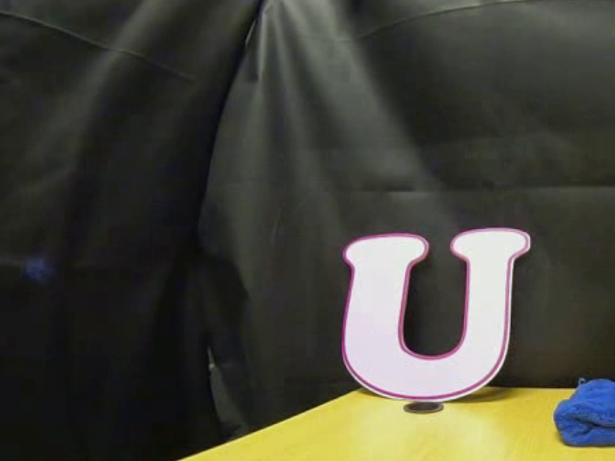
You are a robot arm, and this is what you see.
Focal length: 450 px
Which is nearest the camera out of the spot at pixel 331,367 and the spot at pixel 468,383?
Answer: The spot at pixel 468,383 is closer.
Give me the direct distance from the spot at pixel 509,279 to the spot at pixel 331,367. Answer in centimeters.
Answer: About 39.5 centimetres.
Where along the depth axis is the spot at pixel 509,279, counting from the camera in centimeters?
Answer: It's 65.6 centimetres away.
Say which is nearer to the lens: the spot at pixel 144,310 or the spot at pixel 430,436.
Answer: The spot at pixel 430,436 is nearer the lens.
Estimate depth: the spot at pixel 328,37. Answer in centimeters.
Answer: Maybe 96.6 centimetres.
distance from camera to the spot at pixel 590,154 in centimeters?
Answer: Its depth is about 59.2 centimetres.
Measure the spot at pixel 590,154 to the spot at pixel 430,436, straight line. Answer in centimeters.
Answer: roughly 54.9 centimetres
